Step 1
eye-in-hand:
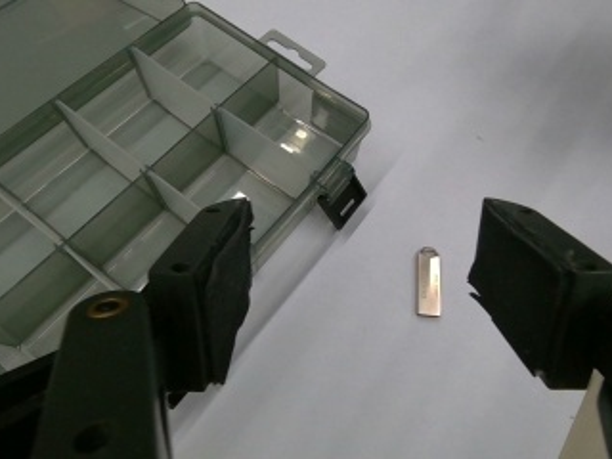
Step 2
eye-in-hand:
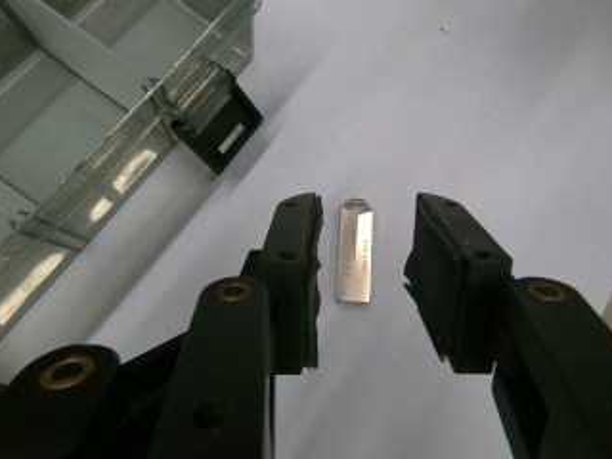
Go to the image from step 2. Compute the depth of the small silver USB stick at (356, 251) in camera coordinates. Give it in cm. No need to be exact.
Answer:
16
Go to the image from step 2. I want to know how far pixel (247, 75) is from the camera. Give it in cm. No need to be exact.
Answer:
17
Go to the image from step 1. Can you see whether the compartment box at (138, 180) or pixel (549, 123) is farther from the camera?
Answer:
pixel (549, 123)
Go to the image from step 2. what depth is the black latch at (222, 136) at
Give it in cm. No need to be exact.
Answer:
15
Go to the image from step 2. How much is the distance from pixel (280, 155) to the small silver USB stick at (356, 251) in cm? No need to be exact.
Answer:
5
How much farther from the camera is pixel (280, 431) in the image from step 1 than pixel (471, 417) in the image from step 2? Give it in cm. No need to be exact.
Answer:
5
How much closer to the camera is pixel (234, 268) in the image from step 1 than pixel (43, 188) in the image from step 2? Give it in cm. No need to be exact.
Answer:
6
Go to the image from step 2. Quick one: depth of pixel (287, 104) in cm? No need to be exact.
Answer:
17
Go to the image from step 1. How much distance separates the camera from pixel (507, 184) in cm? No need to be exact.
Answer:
25
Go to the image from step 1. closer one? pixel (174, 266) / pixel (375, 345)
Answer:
pixel (174, 266)
